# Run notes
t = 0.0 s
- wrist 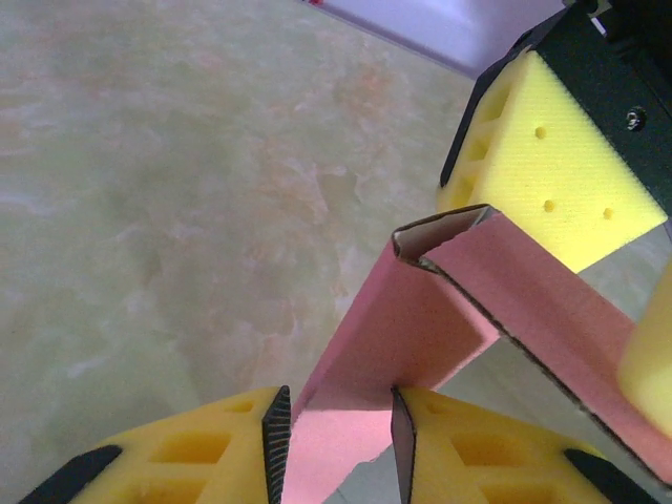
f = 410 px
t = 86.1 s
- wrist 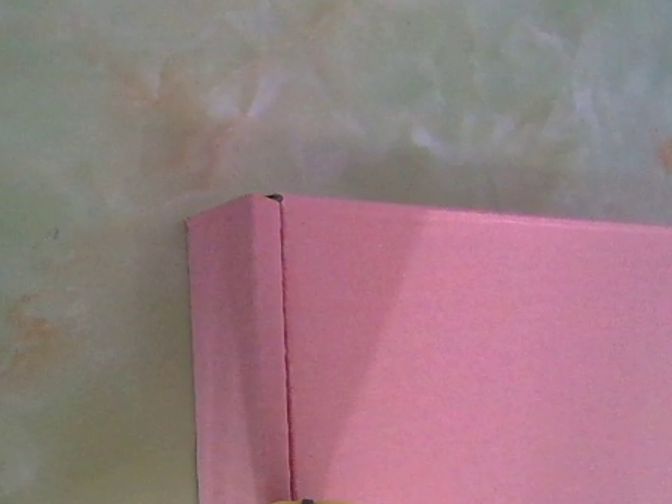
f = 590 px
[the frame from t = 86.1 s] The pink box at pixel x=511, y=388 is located 5.6 cm from the end effector's fingertips.
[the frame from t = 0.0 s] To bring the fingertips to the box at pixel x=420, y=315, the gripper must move 1.3 cm to the right, 3.0 cm up and 1.4 cm back.
